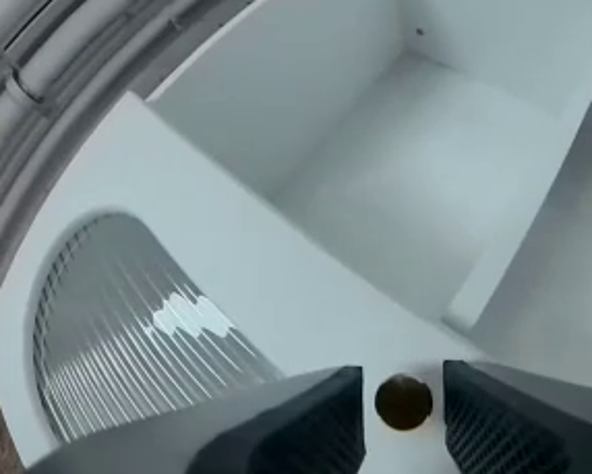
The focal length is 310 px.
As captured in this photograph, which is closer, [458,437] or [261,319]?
[458,437]

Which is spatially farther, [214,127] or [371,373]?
[214,127]

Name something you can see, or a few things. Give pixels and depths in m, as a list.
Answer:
- knob (404, 400): 0.101 m
- door (212, 274): 0.172 m

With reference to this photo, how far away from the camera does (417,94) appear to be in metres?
0.444

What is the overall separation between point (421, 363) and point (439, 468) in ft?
0.160

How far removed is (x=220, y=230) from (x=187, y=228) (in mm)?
24

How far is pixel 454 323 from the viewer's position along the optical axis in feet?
0.437

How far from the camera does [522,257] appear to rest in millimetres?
317

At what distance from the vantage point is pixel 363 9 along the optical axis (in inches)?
14.20

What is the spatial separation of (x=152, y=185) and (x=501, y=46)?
0.459 metres

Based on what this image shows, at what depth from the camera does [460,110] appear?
406 millimetres

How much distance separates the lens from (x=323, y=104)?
0.433 m

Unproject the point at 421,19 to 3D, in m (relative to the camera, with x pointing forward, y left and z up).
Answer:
(0.397, -0.179, 0.347)

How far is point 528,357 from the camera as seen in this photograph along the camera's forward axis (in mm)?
284

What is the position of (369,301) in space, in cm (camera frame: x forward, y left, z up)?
(13.4, -3.1, -2.9)

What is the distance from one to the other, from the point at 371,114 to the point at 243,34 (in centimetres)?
24.5

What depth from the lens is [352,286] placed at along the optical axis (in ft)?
0.457

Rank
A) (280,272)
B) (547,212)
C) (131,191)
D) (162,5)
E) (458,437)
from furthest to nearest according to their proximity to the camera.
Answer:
(162,5) > (547,212) > (131,191) > (280,272) > (458,437)
